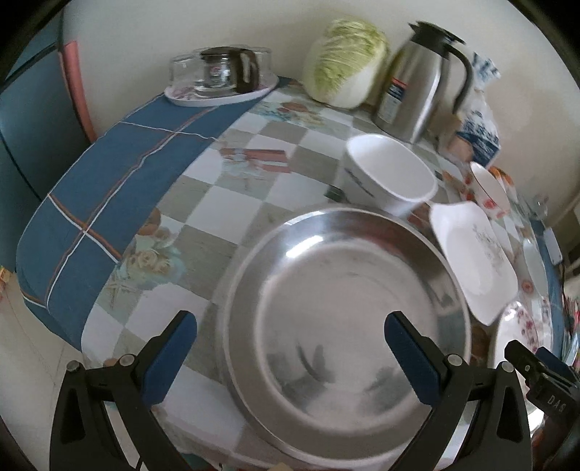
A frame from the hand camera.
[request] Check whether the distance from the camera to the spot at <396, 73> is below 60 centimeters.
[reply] yes
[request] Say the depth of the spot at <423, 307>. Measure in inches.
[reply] ~7.9 inches
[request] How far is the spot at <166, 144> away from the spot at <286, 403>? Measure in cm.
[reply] ~36.8 centimeters
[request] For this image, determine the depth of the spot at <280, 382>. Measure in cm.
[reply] ~15.5 centimeters
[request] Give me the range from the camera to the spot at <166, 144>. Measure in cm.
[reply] ~28.1 centimeters
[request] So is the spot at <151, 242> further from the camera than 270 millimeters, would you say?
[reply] no
